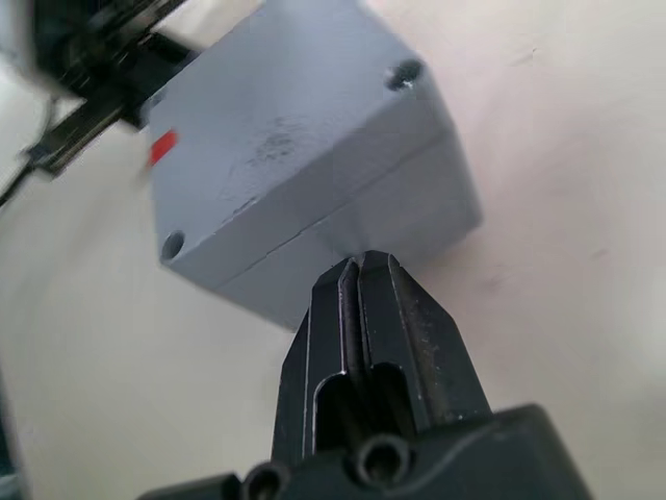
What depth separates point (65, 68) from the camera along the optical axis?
0.476ft

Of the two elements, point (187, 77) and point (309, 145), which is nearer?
point (309, 145)

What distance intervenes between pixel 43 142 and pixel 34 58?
0.04m

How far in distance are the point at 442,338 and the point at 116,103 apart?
15.8 cm

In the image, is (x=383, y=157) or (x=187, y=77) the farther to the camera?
(x=187, y=77)

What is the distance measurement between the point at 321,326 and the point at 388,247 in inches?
1.30

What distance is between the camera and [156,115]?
117 mm

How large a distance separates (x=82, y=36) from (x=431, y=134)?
137 mm

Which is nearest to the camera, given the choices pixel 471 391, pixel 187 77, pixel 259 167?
pixel 471 391

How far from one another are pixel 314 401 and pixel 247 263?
3.9cm

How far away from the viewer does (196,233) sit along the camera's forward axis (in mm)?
85

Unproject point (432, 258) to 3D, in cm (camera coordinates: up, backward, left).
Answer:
(-0.4, -11.8, -2.7)

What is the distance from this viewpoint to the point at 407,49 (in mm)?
77

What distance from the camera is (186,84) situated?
116 millimetres

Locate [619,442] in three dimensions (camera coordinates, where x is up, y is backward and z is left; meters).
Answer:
(-0.047, -0.096, -0.067)

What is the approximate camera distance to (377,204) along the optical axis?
92 mm

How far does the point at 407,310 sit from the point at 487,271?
0.173 ft

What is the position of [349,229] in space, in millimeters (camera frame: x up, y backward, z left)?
(4, -95, -3)

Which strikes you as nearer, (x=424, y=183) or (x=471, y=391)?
(x=471, y=391)

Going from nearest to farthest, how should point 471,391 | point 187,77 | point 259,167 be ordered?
point 471,391
point 259,167
point 187,77

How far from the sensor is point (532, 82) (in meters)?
0.14

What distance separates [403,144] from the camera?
0.268ft

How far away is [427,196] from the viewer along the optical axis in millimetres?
93
